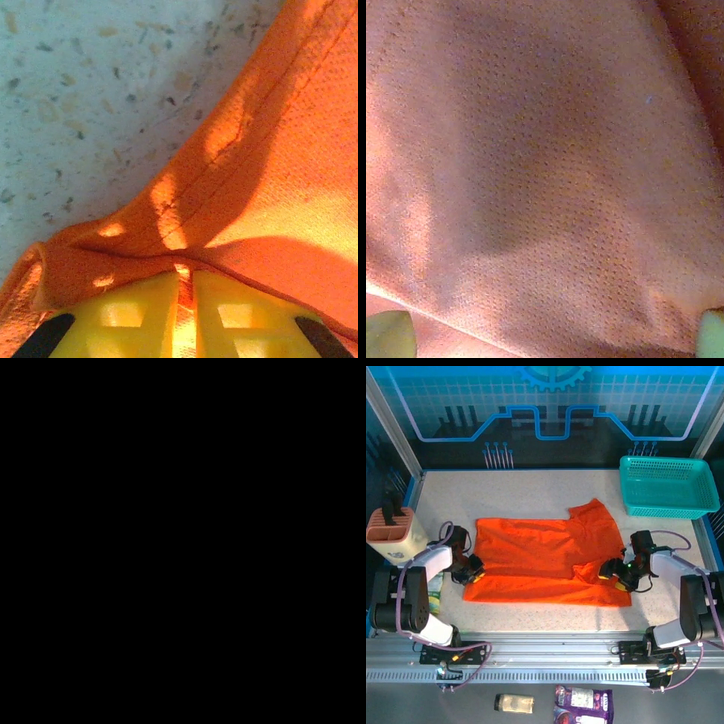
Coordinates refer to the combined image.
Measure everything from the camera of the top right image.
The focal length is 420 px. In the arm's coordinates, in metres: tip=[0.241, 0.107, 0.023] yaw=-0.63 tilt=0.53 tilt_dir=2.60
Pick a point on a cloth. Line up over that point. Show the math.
Cloth: at (528, 130)
Where the gripper would land: (575, 307)
Offset right in the image ≈ -0.014 m
Offset up in the image ≈ 0.041 m
Image right, in the arm's axes = (cos(yaw), sin(yaw)) = (cos(-0.63), sin(-0.63)) = (0.808, -0.589)
Image up, in the arm's axes = (-sin(yaw), cos(yaw)) = (0.589, 0.808)
Move = offset right * image right + offset up * image up = -0.014 * (0.808, -0.589) + 0.041 * (0.589, 0.808) = (0.013, 0.041) m
Target = tip + move = (0.241, 0.107) + (0.013, 0.041) = (0.254, 0.148) m
Distance to move = sqrt(0.013^2 + 0.041^2) = 0.043 m
Lined up before moving (within 0.02 m)? 0.043 >= 0.02, so no
